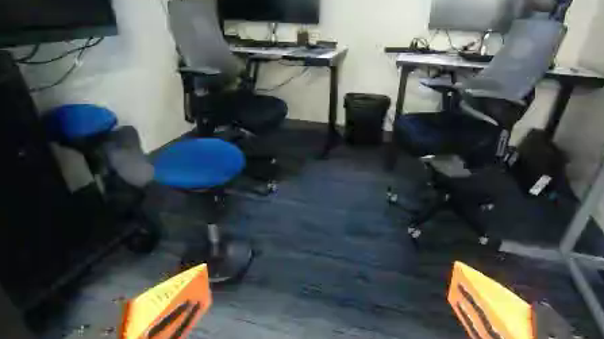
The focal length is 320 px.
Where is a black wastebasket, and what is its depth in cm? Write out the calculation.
Position in the image: (366, 110)
Opposite edges: (367, 93), (367, 145)
Size in the image = 145 - 93 = 52 px
Physical size ≈ 41.4 cm
Distance from the camera = focal length · physical size / size in the image = 320 · 41.4 / 52 = 254.8 cm
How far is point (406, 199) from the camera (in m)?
2.042
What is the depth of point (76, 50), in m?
1.597
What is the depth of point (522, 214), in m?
1.961
